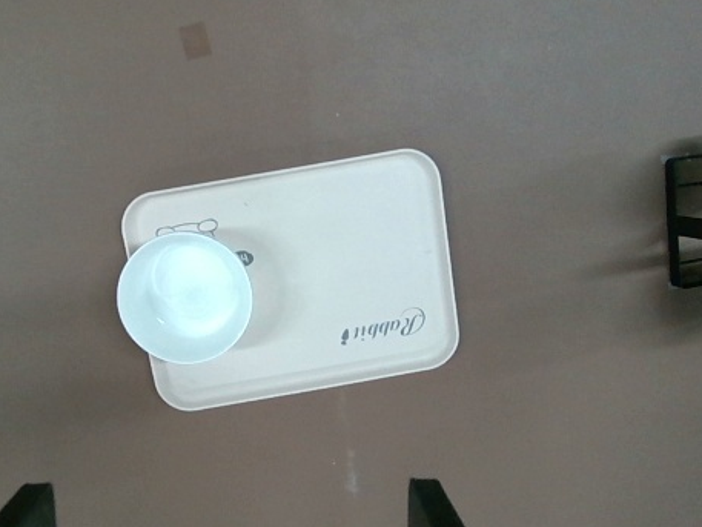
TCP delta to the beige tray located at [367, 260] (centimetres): right by 10.3 / up by 3.1 / forward by 42.3
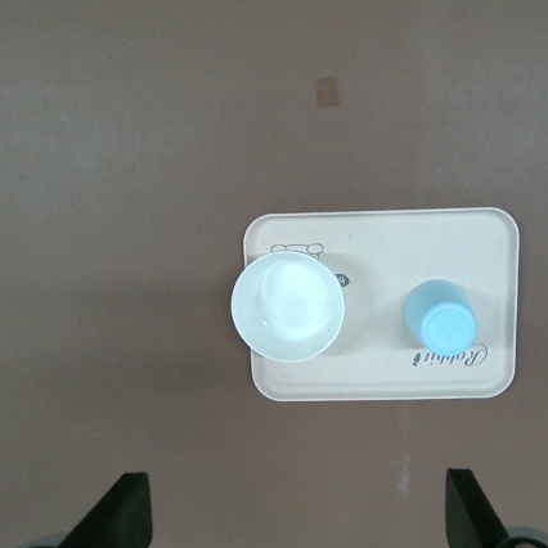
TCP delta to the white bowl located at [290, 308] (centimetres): left by 3.8 / up by 0.8 / forward by 40.3
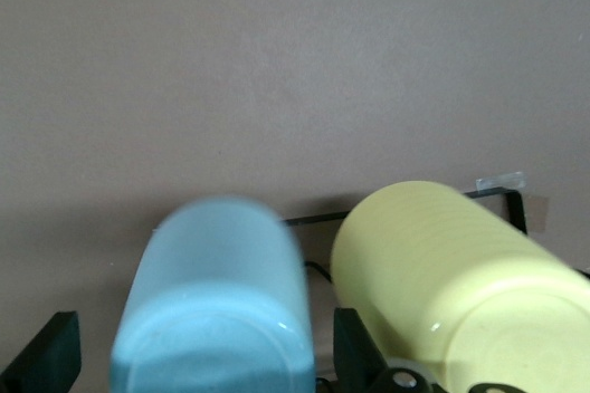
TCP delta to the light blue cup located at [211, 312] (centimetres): right by 0.3 / up by 1.9 / back by 3.5
